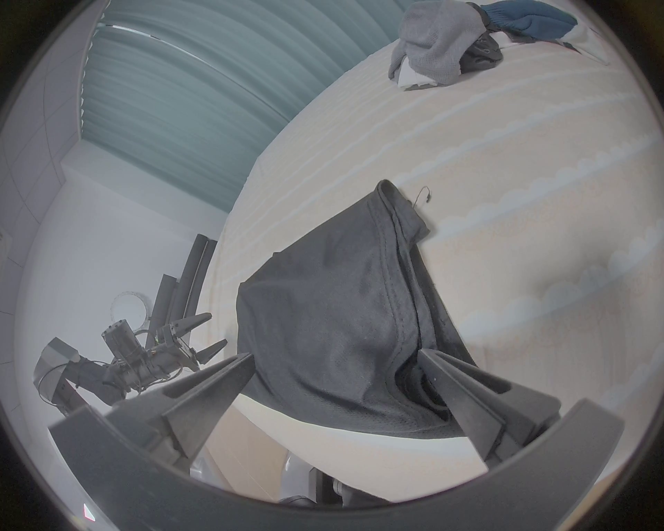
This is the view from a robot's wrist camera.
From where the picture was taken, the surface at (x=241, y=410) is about 23.7 cm away.
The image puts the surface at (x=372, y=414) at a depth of 9.6 cm.
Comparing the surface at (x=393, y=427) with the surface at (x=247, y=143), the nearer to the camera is the surface at (x=393, y=427).
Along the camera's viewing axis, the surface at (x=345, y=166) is 26.1 cm out.
